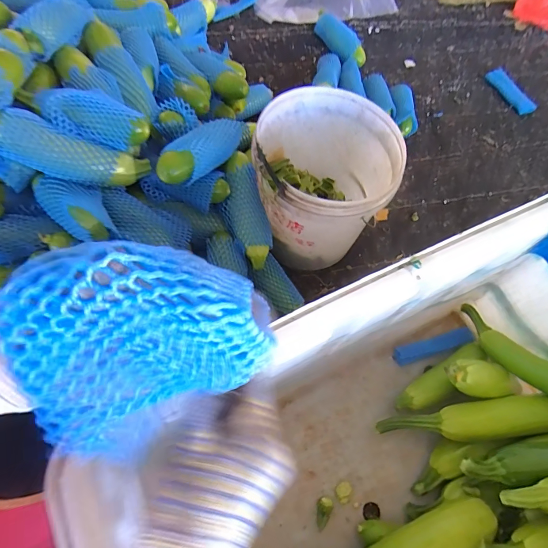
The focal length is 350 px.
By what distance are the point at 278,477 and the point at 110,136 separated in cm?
51.3

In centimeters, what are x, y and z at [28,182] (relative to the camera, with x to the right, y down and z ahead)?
(-37.7, -14.0, 54.5)

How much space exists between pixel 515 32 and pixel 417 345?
1.204 m

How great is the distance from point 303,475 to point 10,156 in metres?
0.668

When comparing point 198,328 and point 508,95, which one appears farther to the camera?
point 508,95

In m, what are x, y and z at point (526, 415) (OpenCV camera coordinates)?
(0.397, 0.223, 0.556)

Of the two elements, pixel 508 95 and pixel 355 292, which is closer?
pixel 355 292

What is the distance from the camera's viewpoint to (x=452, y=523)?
501 millimetres

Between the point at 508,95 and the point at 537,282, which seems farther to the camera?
the point at 508,95

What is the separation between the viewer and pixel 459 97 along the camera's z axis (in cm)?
103.9

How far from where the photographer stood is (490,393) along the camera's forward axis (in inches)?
22.64

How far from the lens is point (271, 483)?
0.690 feet

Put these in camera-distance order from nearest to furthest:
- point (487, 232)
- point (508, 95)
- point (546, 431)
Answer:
1. point (487, 232)
2. point (546, 431)
3. point (508, 95)

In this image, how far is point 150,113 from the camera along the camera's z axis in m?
0.624

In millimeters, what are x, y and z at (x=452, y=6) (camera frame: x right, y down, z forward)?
(627, -938, 1240)

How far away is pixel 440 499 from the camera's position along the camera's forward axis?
561 millimetres

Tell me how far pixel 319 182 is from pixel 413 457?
56.8 centimetres

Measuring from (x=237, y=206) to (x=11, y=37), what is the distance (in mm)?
425

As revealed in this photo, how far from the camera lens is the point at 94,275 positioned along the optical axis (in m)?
0.138

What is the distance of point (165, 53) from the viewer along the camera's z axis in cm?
78.4

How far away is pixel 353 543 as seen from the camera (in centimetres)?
54.3

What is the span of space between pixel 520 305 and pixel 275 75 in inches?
32.86

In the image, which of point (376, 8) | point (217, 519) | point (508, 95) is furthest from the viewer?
point (376, 8)
